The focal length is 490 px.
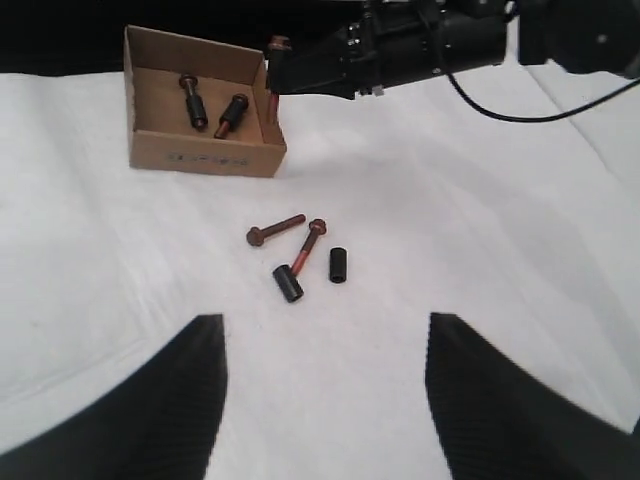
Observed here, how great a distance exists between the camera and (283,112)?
0.616m

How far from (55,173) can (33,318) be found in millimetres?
137

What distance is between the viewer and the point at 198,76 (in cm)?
58.4

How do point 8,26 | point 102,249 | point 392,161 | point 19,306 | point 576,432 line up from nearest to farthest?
point 576,432, point 19,306, point 102,249, point 8,26, point 392,161

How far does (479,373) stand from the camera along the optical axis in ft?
0.286

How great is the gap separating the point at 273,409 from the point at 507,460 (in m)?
0.383

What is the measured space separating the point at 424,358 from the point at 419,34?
0.317 meters

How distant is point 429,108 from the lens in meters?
0.740

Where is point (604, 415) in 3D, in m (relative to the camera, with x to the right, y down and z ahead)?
(0.309, 0.214, 0.543)

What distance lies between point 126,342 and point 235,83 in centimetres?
33.6

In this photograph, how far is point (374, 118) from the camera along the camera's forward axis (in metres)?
0.678

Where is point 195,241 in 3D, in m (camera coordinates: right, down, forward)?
(-0.120, 0.022, 0.473)

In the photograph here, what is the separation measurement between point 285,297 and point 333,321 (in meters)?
0.053

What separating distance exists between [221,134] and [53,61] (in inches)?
7.36

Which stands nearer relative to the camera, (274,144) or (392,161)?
(274,144)

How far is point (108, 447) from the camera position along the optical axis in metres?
0.066

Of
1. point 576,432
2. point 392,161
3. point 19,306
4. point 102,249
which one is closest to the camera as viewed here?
point 576,432

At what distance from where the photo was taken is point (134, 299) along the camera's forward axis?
42.4cm

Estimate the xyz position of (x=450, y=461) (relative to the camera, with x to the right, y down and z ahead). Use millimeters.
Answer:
(24, 45, 92)

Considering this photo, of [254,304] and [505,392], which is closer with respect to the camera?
[505,392]

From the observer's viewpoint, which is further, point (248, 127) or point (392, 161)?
point (392, 161)

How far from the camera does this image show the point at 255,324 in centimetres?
45.2

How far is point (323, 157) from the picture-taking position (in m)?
0.600
